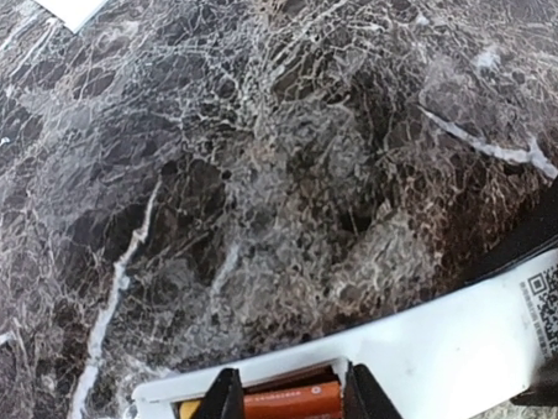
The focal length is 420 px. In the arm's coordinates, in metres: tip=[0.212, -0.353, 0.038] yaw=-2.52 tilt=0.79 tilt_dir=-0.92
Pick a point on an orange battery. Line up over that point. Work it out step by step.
Orange battery: pixel (315, 403)
Where the gripper would land: (293, 377)
Gap right in the picture: about 0.006 m
Gap up in the picture: about -0.007 m
Picture right, in the arm's axes = (cos(yaw), sin(yaw)) = (cos(-2.52), sin(-2.52)) = (-0.813, -0.582)
Picture up, in the arm's axes = (-sin(yaw), cos(yaw)) = (0.582, -0.813)
Move = gap right * picture right + gap up * picture up = 0.006 * (-0.813, -0.582) + (-0.007) * (0.582, -0.813) = (-0.009, 0.002) m
Goal = tip + move = (0.212, -0.353) + (-0.009, 0.002) = (0.203, -0.351) m
Length of the move = sqrt((-0.009)^2 + 0.002^2) = 0.009 m
Lined up before the move (within 0.02 m)? 0.009 < 0.02, so yes
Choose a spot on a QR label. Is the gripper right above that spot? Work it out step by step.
QR label: pixel (543, 292)
Where the gripper would land: (293, 377)
Gap right in the picture: about 0.072 m
Gap up in the picture: about 0.017 m
Picture right, in the arm's axes = (cos(yaw), sin(yaw)) = (cos(-2.52), sin(-2.52)) = (-0.813, -0.582)
Picture up, in the arm's axes = (-sin(yaw), cos(yaw)) = (0.582, -0.813)
Move = gap right * picture right + gap up * picture up = 0.072 * (-0.813, -0.582) + 0.017 * (0.582, -0.813) = (-0.049, -0.056) m
Goal = tip + move = (0.212, -0.353) + (-0.049, -0.056) = (0.163, -0.409) m
Length of the move = sqrt((-0.049)^2 + (-0.056)^2) = 0.074 m
Lined up (within 0.02 m)? 0.074 >= 0.02, so no
